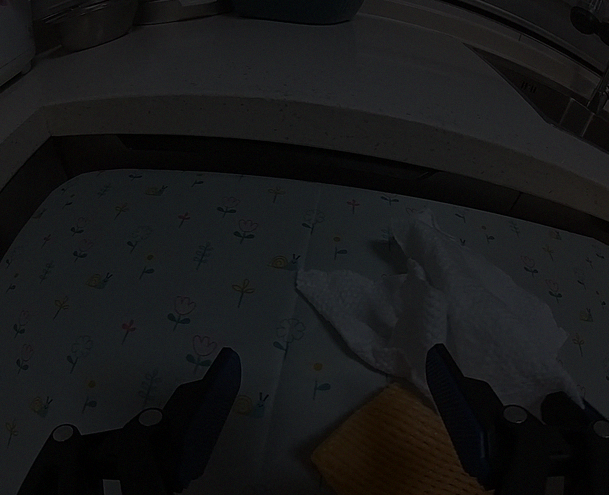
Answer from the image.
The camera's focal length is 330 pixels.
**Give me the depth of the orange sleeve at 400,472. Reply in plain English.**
Approximately 11.4 cm.

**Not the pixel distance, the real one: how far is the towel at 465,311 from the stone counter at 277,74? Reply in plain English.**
Close to 24.7 cm.

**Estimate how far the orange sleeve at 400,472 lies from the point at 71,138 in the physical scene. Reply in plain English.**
About 39.2 cm.

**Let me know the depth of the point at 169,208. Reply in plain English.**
25.0 cm or so.

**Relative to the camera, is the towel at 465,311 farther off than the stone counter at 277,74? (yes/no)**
no

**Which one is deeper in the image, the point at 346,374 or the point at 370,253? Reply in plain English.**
My answer is the point at 370,253.

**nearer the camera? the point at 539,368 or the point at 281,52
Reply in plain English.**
The point at 539,368, I think.

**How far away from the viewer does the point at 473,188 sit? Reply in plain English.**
I'd estimate 27.4 cm.

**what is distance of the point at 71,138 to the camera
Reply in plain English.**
27.4 cm.

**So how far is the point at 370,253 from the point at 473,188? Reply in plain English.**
approx 13.2 cm

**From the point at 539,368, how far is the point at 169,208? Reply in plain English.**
roughly 27.1 cm

